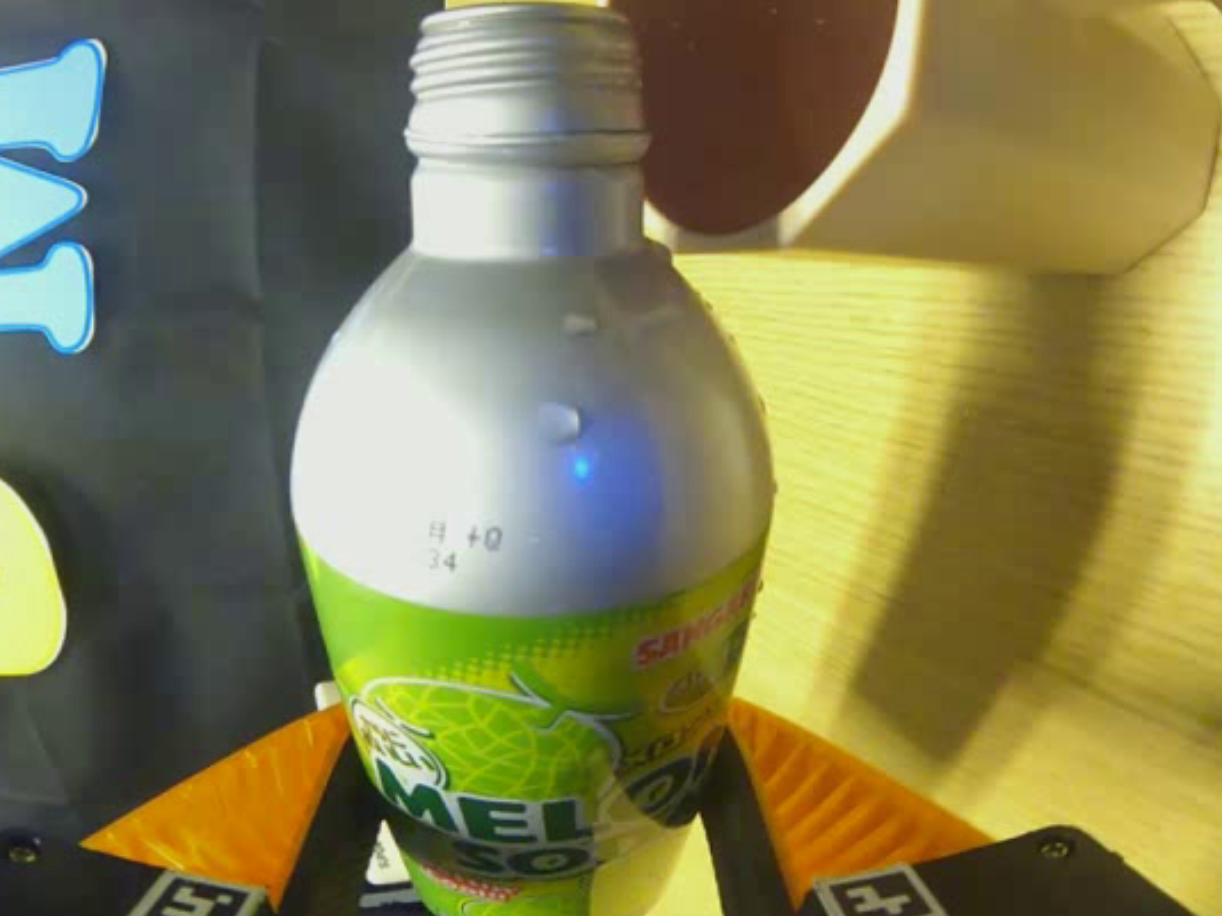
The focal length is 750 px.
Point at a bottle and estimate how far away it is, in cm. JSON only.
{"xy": [526, 471], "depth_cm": 7.4}
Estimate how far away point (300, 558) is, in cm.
70.2
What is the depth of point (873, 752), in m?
0.222
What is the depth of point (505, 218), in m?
0.078
